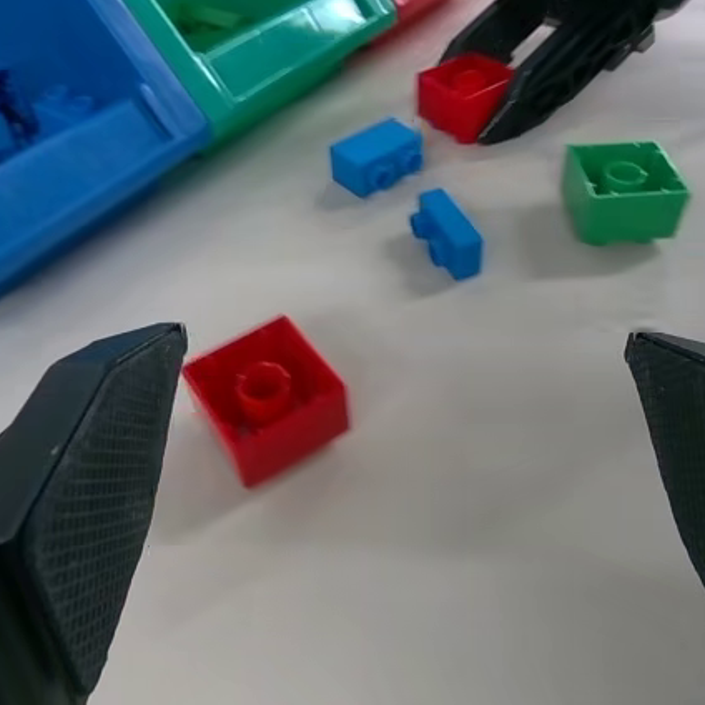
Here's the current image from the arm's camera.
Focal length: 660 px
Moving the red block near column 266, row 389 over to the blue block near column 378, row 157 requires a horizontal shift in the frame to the right.
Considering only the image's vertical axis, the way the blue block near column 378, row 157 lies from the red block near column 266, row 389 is up.
